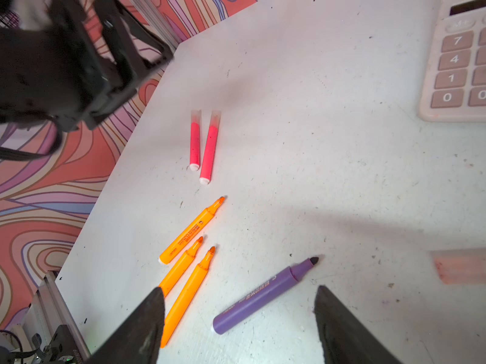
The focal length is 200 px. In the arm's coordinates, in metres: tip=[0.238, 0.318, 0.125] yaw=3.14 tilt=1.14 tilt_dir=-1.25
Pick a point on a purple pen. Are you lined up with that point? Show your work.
Purple pen: pixel (289, 277)
Going straight down, the gripper lands at: (307, 307)
Offset right in the image: about -0.008 m
Offset up in the image: about 0.021 m
Image right, in the arm's axes = (cos(yaw), sin(yaw)) = (cos(3.14), sin(3.14)) = (-1.000, 0.002)
Image up, in the arm's axes = (-sin(yaw), cos(yaw)) = (-0.002, -1.000)
Move = offset right * image right + offset up * image up = -0.008 * (-1.000, 0.002) + 0.021 * (-0.002, -1.000) = (0.008, -0.021) m
Target = tip + move = (0.238, 0.318) + (0.008, -0.021) = (0.246, 0.297) m
Distance to move = sqrt(0.008^2 + (-0.021)^2) = 0.022 m
Lined up (within 0.02 m)? 0.022 >= 0.02, so no
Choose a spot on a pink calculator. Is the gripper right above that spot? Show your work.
Pink calculator: pixel (463, 59)
Going straight down, the gripper lands at: (307, 307)
Offset right in the image: about 0.166 m
Offset up in the image: about 0.157 m
Image right, in the arm's axes = (cos(yaw), sin(yaw)) = (cos(3.14), sin(3.14)) = (-1.000, 0.002)
Image up, in the arm's axes = (-sin(yaw), cos(yaw)) = (-0.002, -1.000)
Move = offset right * image right + offset up * image up = 0.166 * (-1.000, 0.002) + 0.157 * (-0.002, -1.000) = (-0.166, -0.157) m
Target = tip + move = (0.238, 0.318) + (-0.166, -0.157) = (0.072, 0.161) m
Distance to move = sqrt((-0.166)^2 + (-0.157)^2) = 0.228 m
Lined up (within 0.02 m)? 0.228 >= 0.02, so no
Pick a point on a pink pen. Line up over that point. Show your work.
Pink pen: pixel (196, 112)
Going straight down, the gripper lands at: (307, 307)
Offset right in the image: about -0.153 m
Offset up in the image: about 0.317 m
Image right, in the arm's axes = (cos(yaw), sin(yaw)) = (cos(3.14), sin(3.14)) = (-1.000, 0.002)
Image up, in the arm's axes = (-sin(yaw), cos(yaw)) = (-0.002, -1.000)
Move = offset right * image right + offset up * image up = -0.153 * (-1.000, 0.002) + 0.317 * (-0.002, -1.000) = (0.152, -0.317) m
Target = tip + move = (0.238, 0.318) + (0.152, -0.317) = (0.390, 0.001) m
Distance to move = sqrt(0.152^2 + (-0.317)^2) = 0.352 m
Lined up before the move (within 0.02 m)? 0.352 >= 0.02, so no
